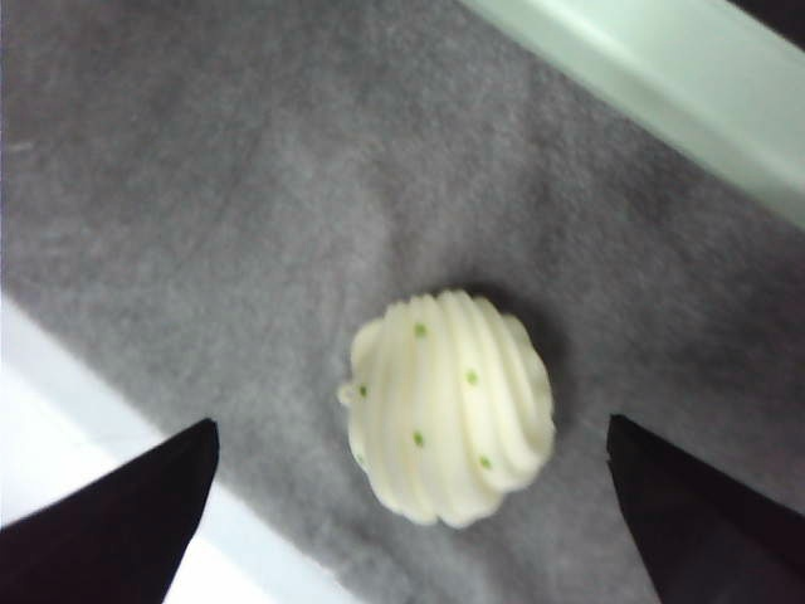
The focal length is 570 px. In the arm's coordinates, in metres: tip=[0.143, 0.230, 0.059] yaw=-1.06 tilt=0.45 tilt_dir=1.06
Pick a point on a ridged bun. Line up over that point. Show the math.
Ridged bun: at (453, 405)
Spot straight below the gripper: (428, 425)
Gap right in the picture: about 0.005 m
Gap up in the picture: about 0.005 m
Picture right, in the arm's axes = (cos(yaw), sin(yaw)) = (cos(-1.06), sin(-1.06)) = (0.489, -0.872)
Picture up, in the arm's axes = (-sin(yaw), cos(yaw)) = (0.872, 0.489)
Move = gap right * picture right + gap up * picture up = 0.005 * (0.489, -0.872) + 0.005 * (0.872, 0.489) = (0.007, -0.002) m
Target = tip + move = (0.143, 0.230) + (0.007, -0.002) = (0.150, 0.228) m
Distance to move = sqrt(0.007^2 + (-0.002)^2) = 0.007 m
Already lined up (within 0.02 m)? 0.007 < 0.02, so yes
